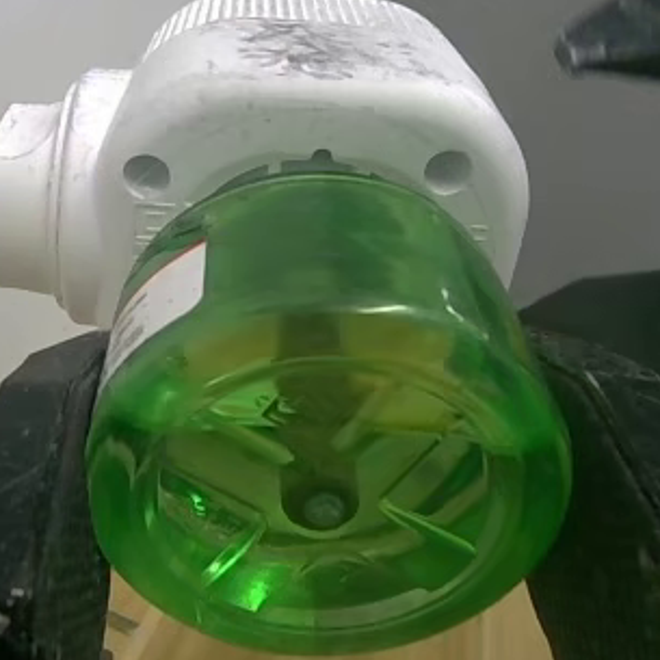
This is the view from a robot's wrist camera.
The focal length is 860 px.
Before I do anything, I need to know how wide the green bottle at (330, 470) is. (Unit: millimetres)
It measures about 39 mm.
